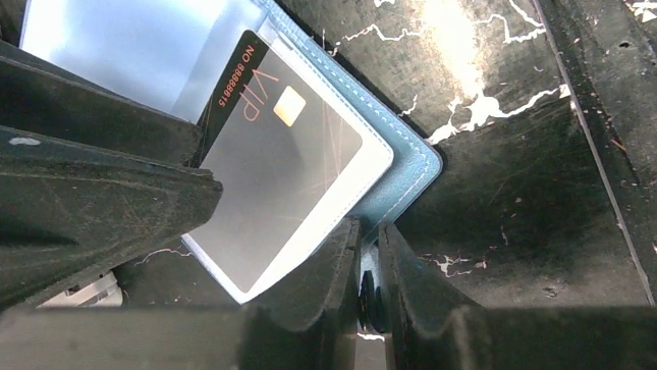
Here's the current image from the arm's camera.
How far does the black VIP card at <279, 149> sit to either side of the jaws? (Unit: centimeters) Left 2.9 cm.
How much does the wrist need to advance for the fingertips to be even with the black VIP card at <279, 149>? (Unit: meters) About 0.018 m.
